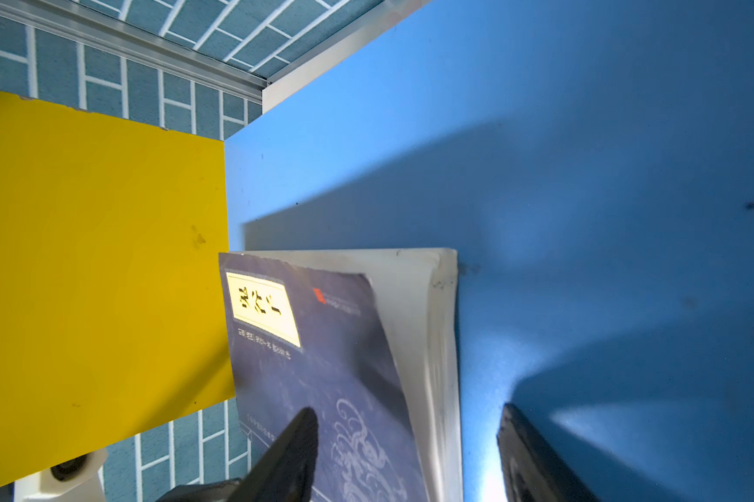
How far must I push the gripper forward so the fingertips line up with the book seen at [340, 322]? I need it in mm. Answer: The book seen at [340, 322] is 23mm ahead.
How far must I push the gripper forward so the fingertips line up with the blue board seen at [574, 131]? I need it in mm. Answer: The blue board seen at [574, 131] is 23mm ahead.
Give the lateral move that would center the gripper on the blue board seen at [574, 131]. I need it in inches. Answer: My estimate is 1.9in to the right.
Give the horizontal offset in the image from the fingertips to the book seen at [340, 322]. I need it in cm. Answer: Probably 2.1cm to the left.
